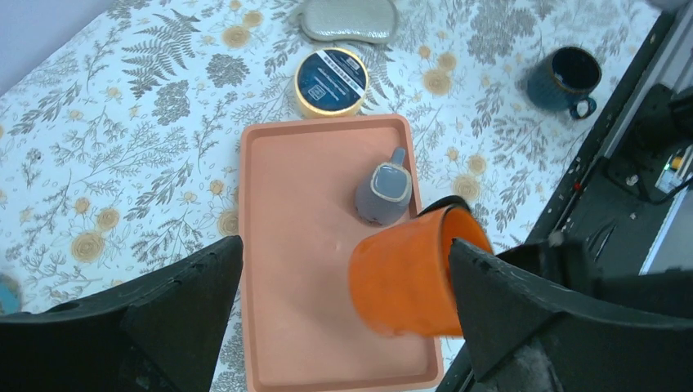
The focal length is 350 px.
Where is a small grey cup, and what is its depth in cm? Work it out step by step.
Position in the image: (382, 192)
Opposite edges: (373, 173), (406, 208)
Size in the image = √((406 − 373)² + (208 − 173)²) = 48 px
Physical size ≈ 5.5 cm
Depth = focal length × physical size ÷ size in the image = 350 × 5.5 ÷ 48 = 40.1 cm
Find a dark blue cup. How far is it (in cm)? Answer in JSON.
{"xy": [564, 73], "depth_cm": 52.9}
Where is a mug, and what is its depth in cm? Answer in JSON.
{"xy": [409, 273], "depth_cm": 22.8}
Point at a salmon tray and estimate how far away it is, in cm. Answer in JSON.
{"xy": [302, 245], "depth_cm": 44.9}
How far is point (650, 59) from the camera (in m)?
0.58
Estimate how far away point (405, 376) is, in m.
0.42
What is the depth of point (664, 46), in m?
0.59
